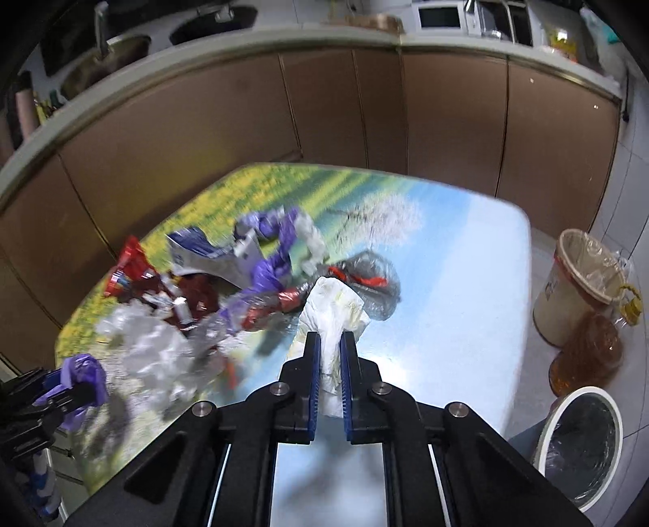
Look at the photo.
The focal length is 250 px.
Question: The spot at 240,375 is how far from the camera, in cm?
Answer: 18.1 cm

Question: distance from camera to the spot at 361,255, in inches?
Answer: 8.5 in

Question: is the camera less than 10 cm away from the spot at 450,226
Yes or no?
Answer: no

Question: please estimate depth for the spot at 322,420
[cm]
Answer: 14.9 cm

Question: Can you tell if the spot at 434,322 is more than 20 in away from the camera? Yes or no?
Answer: no

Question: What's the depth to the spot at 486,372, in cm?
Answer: 14.7 cm

